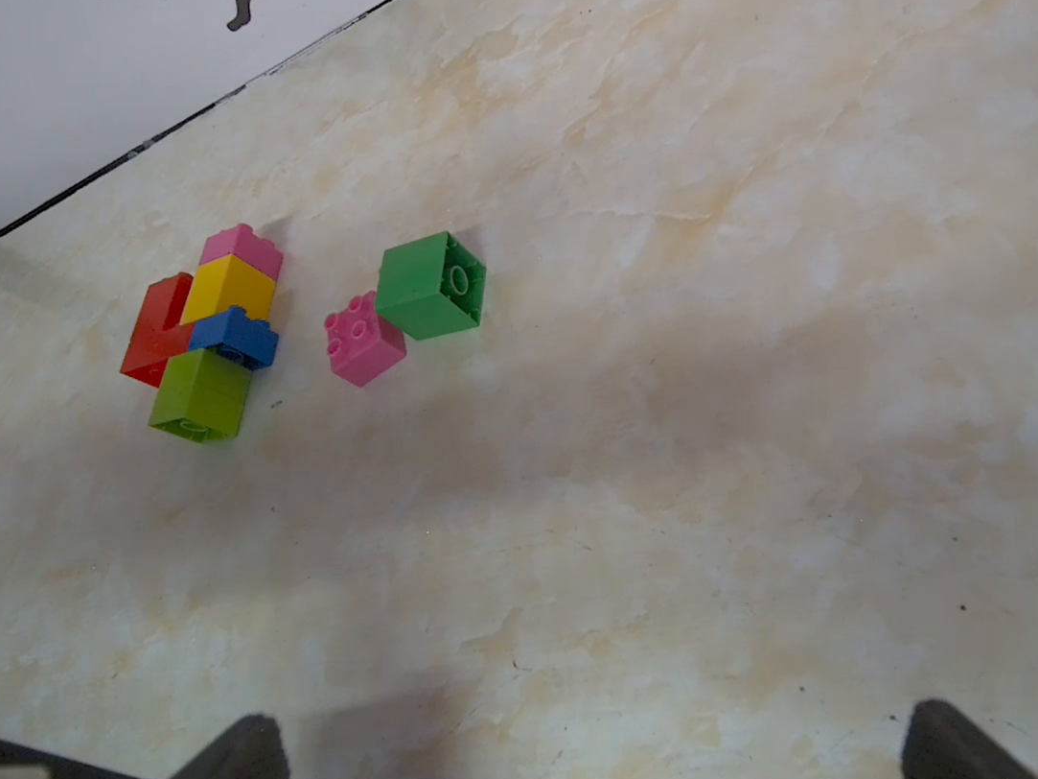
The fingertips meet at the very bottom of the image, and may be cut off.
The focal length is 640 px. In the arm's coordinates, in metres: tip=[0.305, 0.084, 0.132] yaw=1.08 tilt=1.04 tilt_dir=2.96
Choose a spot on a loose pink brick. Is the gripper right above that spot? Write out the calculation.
Loose pink brick: pixel (364, 339)
Spot straight below the gripper: (785, 755)
Gap right in the picture: about -0.174 m
Gap up in the picture: about 0.164 m
Picture right, in the arm's axes = (cos(yaw), sin(yaw)) = (cos(1.08), sin(1.08)) = (0.471, 0.882)
Picture up, in the arm's axes = (-sin(yaw), cos(yaw)) = (-0.882, 0.471)
Move = gap right * picture right + gap up * picture up = -0.174 * (0.471, 0.882) + 0.164 * (-0.882, 0.471) = (-0.227, -0.076) m
New position = tip + move = (0.305, 0.084) + (-0.227, -0.076) = (0.078, 0.008) m
Distance to move = sqrt((-0.227)^2 + (-0.076)^2) = 0.239 m
Lined up (within 0.02 m)? 0.239 >= 0.02, so no
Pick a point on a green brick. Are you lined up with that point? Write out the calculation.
Green brick: pixel (433, 285)
Spot straight below the gripper: (785, 755)
Gap right in the picture: about -0.125 m
Gap up in the picture: about 0.172 m
Picture right, in the arm's axes = (cos(yaw), sin(yaw)) = (cos(1.08), sin(1.08)) = (0.471, 0.882)
Picture up, in the arm's axes = (-sin(yaw), cos(yaw)) = (-0.882, 0.471)
Move = gap right * picture right + gap up * picture up = -0.125 * (0.471, 0.882) + 0.172 * (-0.882, 0.471) = (-0.211, -0.029) m
New position = tip + move = (0.305, 0.084) + (-0.211, -0.029) = (0.094, 0.055) m
Distance to move = sqrt((-0.211)^2 + (-0.029)^2) = 0.213 m
Lined up (within 0.02 m)? 0.213 >= 0.02, so no
